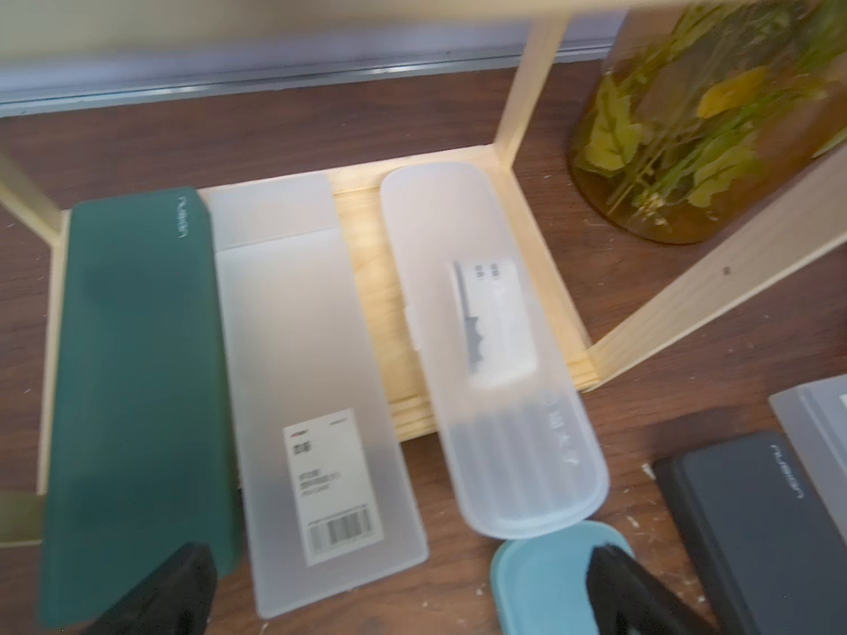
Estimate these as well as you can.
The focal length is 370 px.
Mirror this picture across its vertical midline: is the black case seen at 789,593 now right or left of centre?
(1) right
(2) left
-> (2) left
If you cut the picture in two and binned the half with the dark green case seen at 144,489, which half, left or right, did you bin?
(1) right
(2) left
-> (2) left
